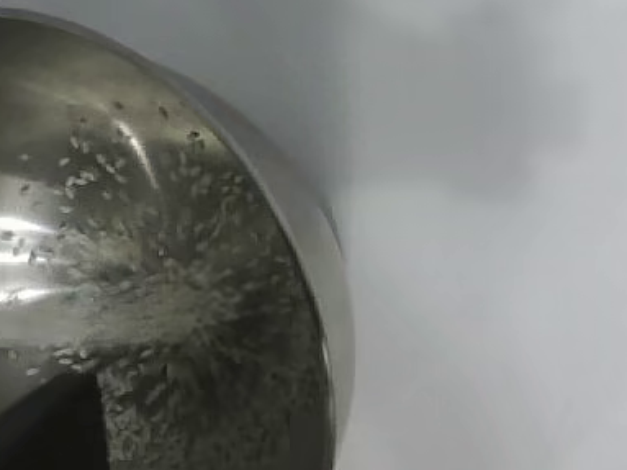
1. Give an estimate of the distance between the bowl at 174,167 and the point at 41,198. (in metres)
roughly 0.058 metres
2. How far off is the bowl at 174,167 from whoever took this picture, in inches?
roughly 12.7 inches
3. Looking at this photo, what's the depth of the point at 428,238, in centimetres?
roughly 29.6 centimetres
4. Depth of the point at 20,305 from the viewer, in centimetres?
roughly 35.1 centimetres
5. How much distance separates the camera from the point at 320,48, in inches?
roughly 11.9 inches
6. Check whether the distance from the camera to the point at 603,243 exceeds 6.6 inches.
yes
